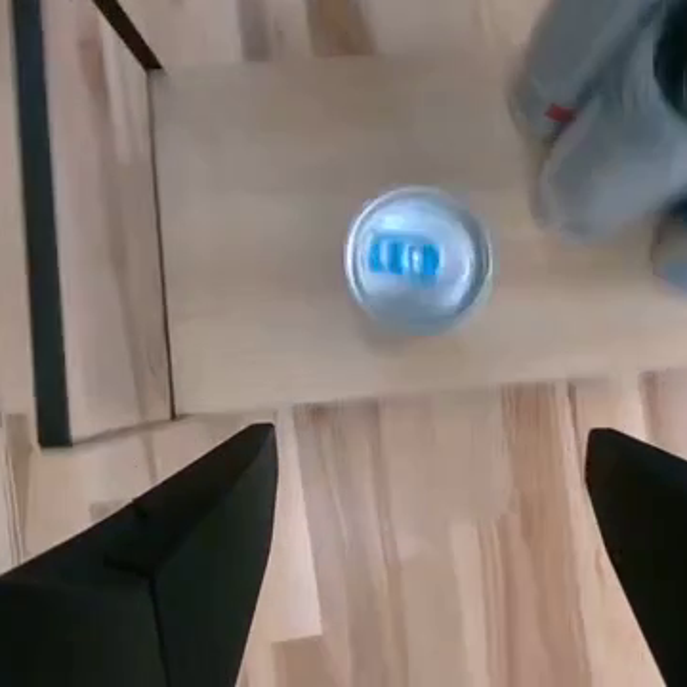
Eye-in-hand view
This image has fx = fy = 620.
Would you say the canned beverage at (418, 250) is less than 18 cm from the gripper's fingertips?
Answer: yes
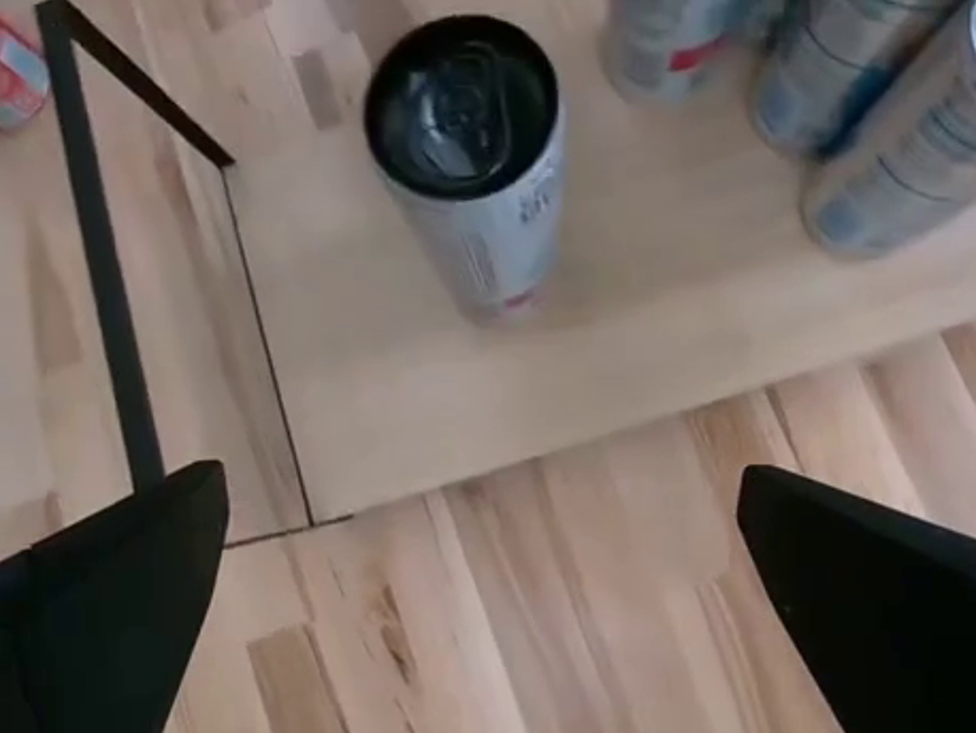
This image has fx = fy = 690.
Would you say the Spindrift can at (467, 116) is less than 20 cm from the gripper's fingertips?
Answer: yes
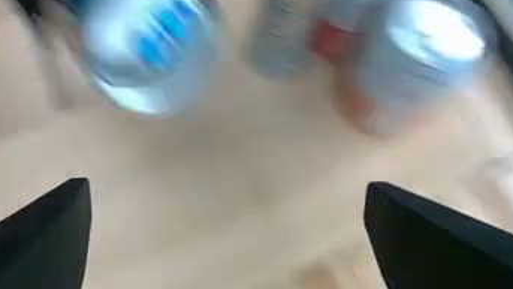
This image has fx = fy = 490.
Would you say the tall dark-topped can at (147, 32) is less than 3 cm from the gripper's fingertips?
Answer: no
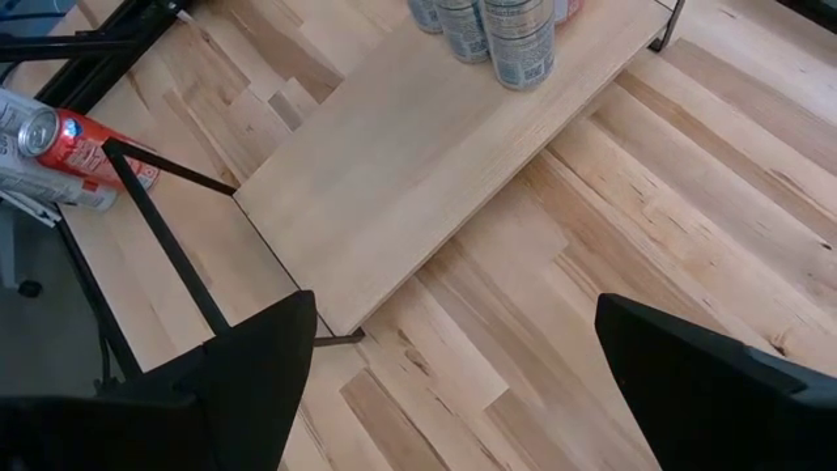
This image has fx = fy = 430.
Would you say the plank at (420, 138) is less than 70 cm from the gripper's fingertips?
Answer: yes
